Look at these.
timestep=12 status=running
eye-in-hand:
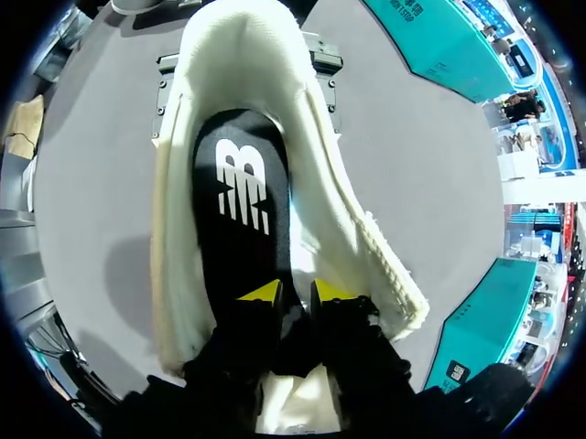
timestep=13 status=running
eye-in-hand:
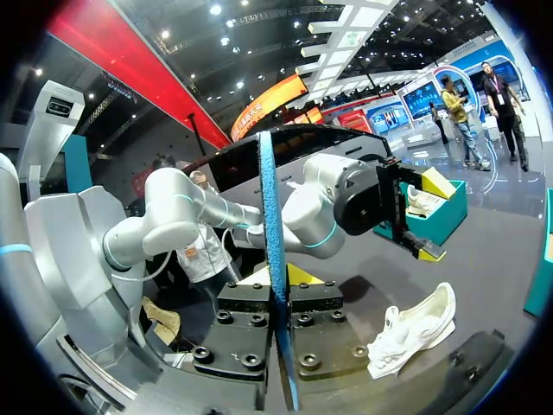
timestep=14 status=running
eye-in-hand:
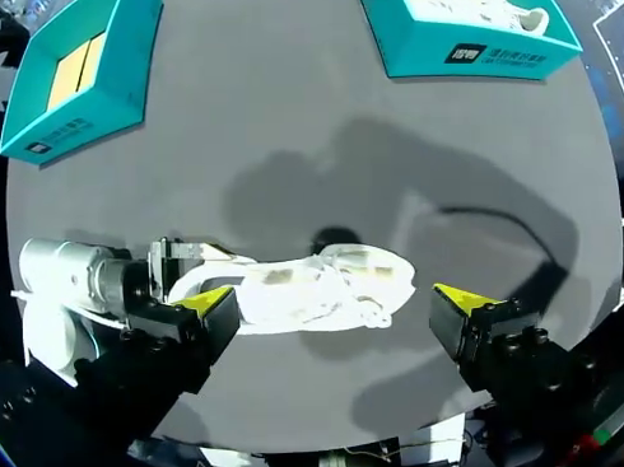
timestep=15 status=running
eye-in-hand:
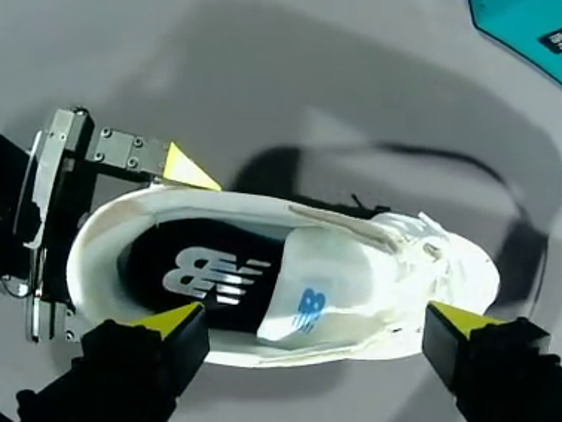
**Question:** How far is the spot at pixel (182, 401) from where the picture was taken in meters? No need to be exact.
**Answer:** 0.20

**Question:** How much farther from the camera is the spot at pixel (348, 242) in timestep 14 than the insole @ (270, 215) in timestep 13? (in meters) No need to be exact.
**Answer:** 0.27

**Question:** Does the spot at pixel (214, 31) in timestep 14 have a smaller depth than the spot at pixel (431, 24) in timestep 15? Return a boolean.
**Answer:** false

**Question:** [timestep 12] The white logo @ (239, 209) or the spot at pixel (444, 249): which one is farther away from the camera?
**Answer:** spot at pixel (444, 249)

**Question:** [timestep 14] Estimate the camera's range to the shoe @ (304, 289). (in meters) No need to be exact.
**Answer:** 0.28

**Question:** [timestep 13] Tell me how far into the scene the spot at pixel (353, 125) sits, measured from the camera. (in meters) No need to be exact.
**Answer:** 5.74

